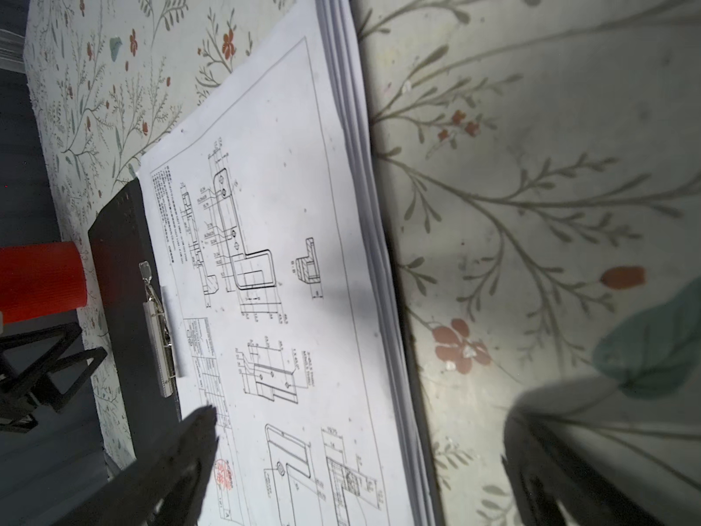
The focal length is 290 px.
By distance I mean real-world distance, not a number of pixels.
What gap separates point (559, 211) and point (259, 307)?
14.4cm

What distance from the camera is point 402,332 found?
0.115m

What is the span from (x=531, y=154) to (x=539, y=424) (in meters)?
0.071

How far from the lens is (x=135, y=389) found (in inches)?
14.63

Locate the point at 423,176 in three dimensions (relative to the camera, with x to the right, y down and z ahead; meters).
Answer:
(0.025, -0.028, 0.100)

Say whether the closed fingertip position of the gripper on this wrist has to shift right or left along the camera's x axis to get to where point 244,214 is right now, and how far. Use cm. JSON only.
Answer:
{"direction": "left", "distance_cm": 6.0}

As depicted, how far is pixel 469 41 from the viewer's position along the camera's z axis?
8.5 centimetres

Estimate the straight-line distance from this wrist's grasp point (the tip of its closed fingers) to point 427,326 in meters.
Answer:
0.039

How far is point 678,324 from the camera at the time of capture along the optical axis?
66 mm

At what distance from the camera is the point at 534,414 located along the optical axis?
0.089 meters

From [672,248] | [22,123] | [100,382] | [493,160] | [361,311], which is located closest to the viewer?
[672,248]

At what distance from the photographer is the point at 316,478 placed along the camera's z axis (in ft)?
0.515

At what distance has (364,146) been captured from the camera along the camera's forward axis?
10.6cm

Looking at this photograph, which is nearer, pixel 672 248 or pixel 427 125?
pixel 672 248

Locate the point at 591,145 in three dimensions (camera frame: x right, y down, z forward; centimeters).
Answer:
(6.0, -2.8, 7.1)

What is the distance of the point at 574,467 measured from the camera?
0.068 m

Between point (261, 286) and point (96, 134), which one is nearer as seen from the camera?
point (261, 286)

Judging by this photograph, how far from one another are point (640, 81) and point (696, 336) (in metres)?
0.056

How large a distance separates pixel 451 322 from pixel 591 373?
0.039 meters

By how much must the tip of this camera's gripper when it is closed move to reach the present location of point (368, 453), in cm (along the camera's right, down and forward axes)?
(0.5, 2.9, 3.4)

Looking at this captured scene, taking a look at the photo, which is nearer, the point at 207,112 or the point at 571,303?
the point at 571,303

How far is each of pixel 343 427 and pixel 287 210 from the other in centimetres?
9.7

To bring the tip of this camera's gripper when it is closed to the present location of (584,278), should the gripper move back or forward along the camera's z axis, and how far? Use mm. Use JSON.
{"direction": "back", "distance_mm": 19}

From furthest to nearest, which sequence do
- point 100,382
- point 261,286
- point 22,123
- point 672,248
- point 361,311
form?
point 22,123, point 100,382, point 261,286, point 361,311, point 672,248

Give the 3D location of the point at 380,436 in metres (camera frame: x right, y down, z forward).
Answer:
(0.012, 0.068, 0.124)

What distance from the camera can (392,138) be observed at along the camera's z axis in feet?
0.344

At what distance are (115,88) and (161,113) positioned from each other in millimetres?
103
